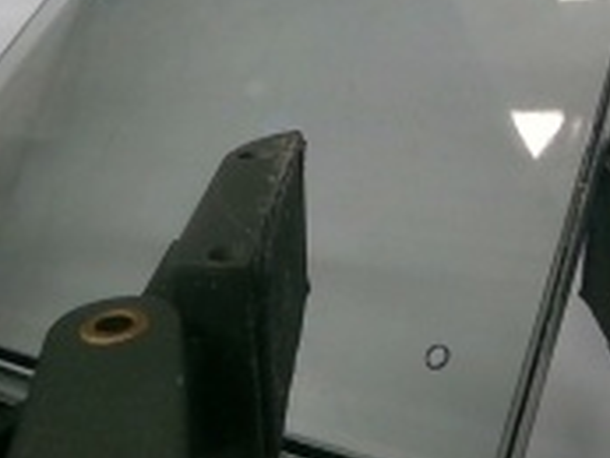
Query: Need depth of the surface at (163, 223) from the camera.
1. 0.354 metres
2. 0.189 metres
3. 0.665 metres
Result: 2.
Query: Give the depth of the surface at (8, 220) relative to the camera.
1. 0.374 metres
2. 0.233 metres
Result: 2.
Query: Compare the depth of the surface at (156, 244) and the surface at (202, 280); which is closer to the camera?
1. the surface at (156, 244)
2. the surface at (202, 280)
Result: 2.
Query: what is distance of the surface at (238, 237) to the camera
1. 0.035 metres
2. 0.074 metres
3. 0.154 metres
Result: 2.
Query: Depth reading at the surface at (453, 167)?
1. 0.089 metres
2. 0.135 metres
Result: 2.
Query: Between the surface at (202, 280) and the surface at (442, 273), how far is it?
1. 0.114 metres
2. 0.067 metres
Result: 2.
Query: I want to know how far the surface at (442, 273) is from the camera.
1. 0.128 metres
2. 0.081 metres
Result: 1.
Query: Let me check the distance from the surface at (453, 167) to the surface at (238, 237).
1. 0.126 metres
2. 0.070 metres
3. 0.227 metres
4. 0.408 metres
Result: 2.
